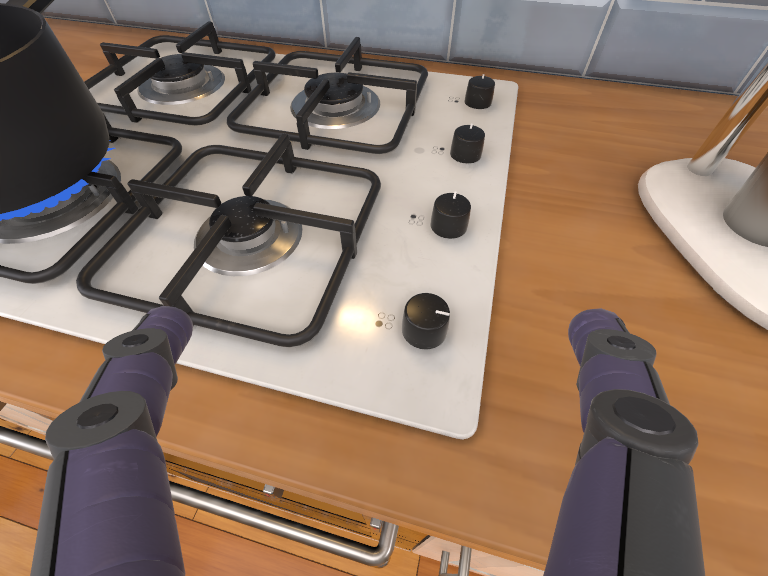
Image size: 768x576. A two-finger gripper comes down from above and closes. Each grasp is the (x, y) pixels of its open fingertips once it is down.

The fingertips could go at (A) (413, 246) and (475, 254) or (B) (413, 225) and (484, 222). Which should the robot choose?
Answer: B

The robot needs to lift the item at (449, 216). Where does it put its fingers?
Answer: [[420, 218], [479, 226]]

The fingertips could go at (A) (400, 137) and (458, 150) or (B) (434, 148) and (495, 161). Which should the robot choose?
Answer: B

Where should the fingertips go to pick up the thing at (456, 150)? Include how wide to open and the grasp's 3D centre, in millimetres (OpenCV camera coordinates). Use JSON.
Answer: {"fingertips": [[442, 147], [490, 154]], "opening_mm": 55, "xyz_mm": [93, -156, 433]}

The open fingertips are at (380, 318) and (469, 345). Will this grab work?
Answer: Yes

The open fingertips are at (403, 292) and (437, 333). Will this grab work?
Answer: No

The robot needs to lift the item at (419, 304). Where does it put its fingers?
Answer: [[389, 321], [461, 333]]

